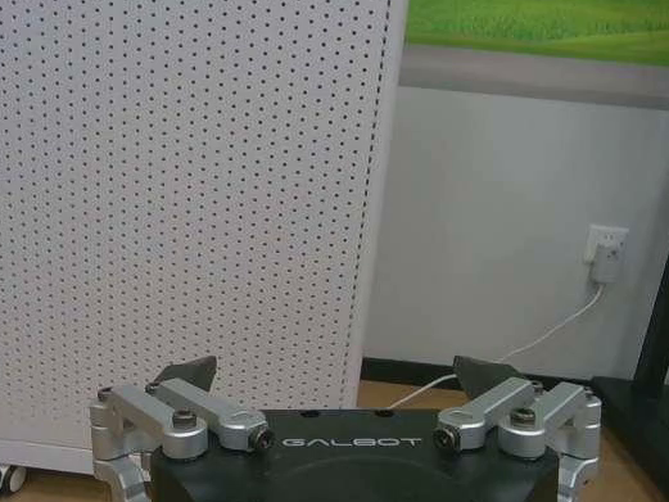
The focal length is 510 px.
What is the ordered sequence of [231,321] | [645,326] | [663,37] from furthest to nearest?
[645,326], [663,37], [231,321]

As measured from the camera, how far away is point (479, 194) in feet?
3.72

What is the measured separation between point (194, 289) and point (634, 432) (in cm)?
89.4

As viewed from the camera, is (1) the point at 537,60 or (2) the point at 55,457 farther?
(1) the point at 537,60

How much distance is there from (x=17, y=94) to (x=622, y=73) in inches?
43.54

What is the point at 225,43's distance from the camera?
1.939 feet

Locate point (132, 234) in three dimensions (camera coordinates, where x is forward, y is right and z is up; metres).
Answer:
(0.650, -0.264, 0.022)

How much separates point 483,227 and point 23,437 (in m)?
0.96

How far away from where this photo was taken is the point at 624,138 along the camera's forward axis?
1.10 metres

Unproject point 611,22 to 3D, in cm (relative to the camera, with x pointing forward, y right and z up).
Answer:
(104.3, 56.1, 46.4)

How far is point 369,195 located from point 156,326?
338 mm

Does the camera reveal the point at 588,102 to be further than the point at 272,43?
Yes

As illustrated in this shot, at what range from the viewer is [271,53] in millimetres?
593

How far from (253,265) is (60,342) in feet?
0.99

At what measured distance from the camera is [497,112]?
3.576 feet

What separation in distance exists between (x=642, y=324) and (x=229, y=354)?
39.57 inches

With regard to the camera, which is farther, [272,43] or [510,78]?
[510,78]

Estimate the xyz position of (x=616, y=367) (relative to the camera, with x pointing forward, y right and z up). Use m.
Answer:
(1.234, 0.674, -0.279)

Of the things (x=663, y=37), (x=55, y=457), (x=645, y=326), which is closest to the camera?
(x=55, y=457)

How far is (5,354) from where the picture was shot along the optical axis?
697 mm

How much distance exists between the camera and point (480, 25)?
3.432 feet

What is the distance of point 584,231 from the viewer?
1152 mm

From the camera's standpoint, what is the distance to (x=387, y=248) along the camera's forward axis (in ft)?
3.80
